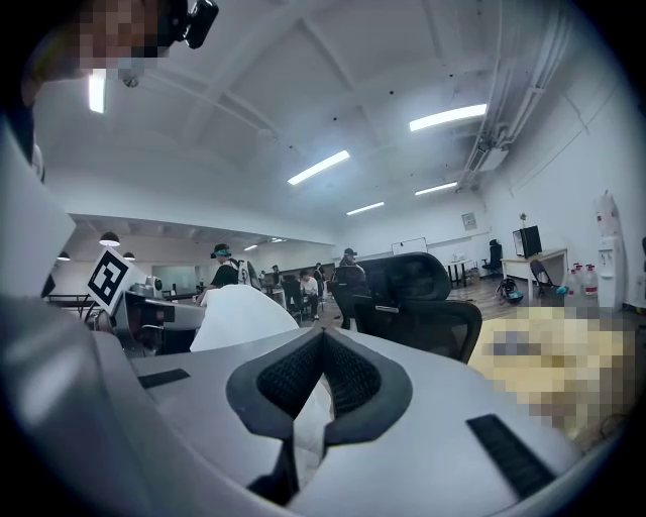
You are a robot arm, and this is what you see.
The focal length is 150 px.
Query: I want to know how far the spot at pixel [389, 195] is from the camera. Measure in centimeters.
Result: Around 484.9 cm.
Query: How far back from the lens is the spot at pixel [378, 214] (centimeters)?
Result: Around 564.6 cm.
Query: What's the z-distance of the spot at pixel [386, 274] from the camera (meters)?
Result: Around 0.504 m.
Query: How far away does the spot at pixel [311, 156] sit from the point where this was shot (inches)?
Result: Around 124.9 in.
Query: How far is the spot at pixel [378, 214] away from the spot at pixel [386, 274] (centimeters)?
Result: Around 570.7 cm.
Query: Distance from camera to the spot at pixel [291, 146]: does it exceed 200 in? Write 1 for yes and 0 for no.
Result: 0
